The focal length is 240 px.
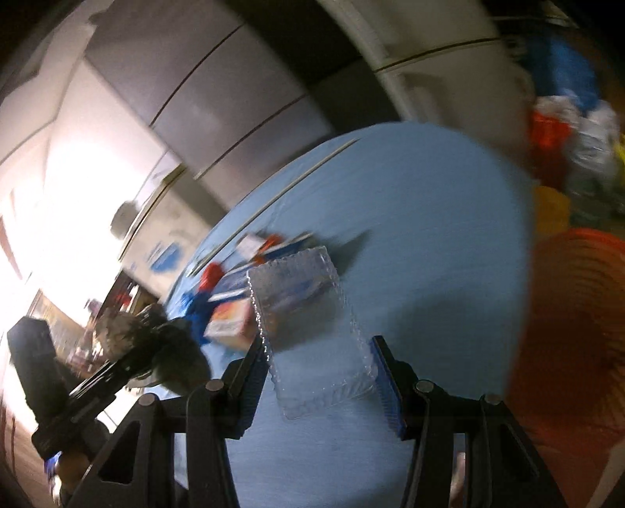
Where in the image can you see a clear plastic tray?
(309,321)

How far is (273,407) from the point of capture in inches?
7.78

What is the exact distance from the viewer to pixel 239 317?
9.85 inches

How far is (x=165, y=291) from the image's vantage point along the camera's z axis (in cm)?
165.7

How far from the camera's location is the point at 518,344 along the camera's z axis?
0.366 feet

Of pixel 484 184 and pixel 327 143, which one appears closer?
pixel 484 184

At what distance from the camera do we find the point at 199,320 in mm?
317

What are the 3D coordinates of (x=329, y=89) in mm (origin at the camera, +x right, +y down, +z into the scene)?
(86, -884, 1069)

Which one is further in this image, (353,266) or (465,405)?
(353,266)

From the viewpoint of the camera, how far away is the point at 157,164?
1.520 metres

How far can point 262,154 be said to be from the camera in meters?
0.822

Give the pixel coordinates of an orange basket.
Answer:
[579, 333]

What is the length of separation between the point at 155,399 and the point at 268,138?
856 mm

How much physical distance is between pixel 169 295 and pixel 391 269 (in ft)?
2.272

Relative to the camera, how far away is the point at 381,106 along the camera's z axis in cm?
110.0

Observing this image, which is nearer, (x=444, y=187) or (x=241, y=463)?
(x=241, y=463)

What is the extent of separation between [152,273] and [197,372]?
175.7 centimetres

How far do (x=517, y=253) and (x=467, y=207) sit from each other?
0.269ft

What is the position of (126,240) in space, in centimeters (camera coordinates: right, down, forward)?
(-130.2, -12.7, 132.3)
